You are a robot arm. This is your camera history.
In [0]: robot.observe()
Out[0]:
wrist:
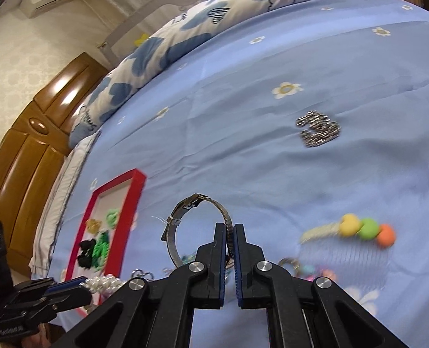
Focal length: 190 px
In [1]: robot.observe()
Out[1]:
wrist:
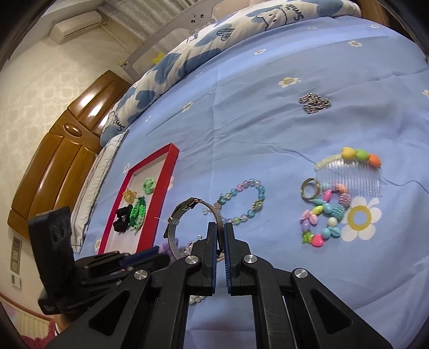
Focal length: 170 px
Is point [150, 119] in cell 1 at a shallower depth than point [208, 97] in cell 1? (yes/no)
No.
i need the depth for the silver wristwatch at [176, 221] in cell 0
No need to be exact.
15 cm.
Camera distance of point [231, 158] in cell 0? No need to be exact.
25 cm.
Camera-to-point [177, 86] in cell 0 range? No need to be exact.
54 cm.
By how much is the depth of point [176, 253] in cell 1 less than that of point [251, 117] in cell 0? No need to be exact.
13 cm.
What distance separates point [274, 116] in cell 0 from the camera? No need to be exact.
25 cm.
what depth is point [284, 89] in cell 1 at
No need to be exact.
27 cm.
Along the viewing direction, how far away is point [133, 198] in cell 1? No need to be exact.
39 cm.
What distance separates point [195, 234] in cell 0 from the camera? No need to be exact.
21 cm.
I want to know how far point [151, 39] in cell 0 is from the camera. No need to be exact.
74 cm.
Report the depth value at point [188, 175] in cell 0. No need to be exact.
28 cm.
